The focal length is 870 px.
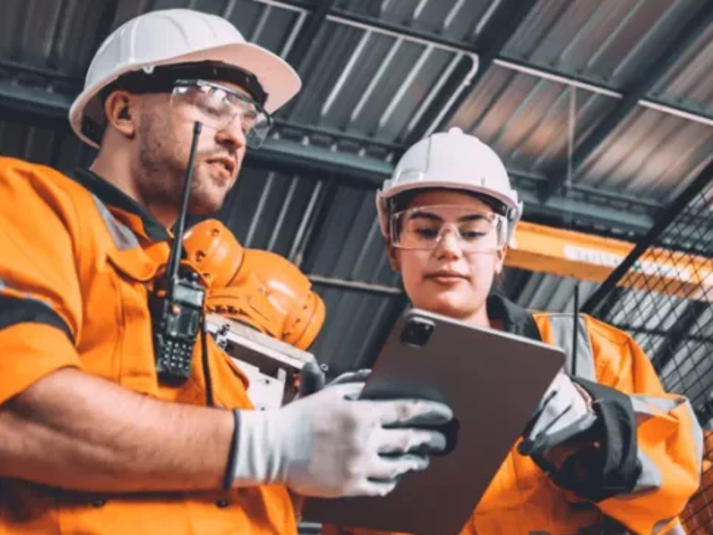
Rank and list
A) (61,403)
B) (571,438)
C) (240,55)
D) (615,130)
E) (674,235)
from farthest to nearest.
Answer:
(615,130) > (674,235) > (240,55) > (571,438) > (61,403)

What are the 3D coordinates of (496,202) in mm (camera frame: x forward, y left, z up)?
(2493, -408, 190)

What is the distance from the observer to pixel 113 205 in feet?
6.04

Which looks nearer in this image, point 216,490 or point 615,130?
point 216,490

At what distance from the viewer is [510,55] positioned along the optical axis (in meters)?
7.44

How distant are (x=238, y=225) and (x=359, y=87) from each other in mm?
1932

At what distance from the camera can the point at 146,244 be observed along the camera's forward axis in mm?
1827

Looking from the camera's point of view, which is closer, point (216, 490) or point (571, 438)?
point (216, 490)

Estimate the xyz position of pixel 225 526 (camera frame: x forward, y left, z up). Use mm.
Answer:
(1493, 207, -425)

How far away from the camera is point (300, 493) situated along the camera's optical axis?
1.64m

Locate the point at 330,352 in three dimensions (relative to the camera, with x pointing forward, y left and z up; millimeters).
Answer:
(10540, 277, -1001)

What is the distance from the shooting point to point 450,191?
8.03ft

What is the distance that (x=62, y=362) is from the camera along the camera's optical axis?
1.39 meters

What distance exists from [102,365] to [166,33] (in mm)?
980

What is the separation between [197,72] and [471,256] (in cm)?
83

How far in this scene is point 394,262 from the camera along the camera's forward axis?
8.34ft

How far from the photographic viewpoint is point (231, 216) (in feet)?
28.1

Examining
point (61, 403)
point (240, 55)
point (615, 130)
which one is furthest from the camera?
point (615, 130)

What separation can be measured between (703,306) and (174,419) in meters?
2.03

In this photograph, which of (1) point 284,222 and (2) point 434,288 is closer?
(2) point 434,288

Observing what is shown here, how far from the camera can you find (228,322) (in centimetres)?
226

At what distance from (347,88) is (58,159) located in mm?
2648

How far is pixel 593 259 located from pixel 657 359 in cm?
301
